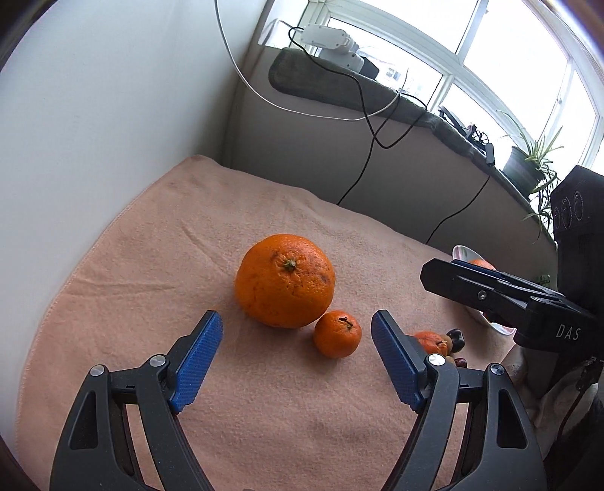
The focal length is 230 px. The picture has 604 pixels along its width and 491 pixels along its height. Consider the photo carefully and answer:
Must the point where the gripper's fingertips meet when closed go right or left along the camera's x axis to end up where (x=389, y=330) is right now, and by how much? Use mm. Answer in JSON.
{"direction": "right", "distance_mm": 41}

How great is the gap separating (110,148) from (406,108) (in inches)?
17.12

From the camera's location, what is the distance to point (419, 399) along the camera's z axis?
0.058 metres

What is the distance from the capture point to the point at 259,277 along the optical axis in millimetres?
147

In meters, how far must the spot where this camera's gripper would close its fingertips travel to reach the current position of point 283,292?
0.018

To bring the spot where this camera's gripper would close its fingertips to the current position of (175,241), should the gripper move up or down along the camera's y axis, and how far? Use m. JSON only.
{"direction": "up", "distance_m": 0.043}

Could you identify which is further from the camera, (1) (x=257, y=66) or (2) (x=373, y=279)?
(1) (x=257, y=66)

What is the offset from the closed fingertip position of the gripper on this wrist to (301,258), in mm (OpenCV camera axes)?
(3, -30, 25)

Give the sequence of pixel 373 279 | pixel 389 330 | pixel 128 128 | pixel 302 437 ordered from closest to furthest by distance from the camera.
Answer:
pixel 389 330
pixel 302 437
pixel 128 128
pixel 373 279

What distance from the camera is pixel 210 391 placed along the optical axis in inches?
4.67

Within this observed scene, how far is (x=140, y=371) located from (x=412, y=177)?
49.1 cm

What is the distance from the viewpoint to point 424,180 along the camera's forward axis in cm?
41.0

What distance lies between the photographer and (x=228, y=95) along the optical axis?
0.324m

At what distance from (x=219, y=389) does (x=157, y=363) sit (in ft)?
0.233

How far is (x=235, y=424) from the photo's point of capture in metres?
0.109

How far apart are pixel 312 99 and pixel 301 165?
132 millimetres

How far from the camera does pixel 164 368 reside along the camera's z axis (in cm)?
6.6

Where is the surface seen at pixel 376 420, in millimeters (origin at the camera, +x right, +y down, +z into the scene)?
(60, 128, 134)

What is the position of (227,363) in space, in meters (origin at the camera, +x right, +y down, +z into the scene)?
(-0.047, 0.075, 0.136)

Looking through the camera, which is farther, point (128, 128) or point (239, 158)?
point (239, 158)

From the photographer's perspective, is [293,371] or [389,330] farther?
[293,371]

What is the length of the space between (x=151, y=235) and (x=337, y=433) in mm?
218

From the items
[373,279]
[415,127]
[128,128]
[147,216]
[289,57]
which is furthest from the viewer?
[415,127]

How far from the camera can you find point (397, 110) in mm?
330

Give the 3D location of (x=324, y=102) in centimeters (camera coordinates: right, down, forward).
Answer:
(4.7, -25.9, 34.2)

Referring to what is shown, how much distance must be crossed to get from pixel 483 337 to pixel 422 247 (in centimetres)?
17.9

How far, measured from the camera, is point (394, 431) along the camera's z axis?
0.129 m
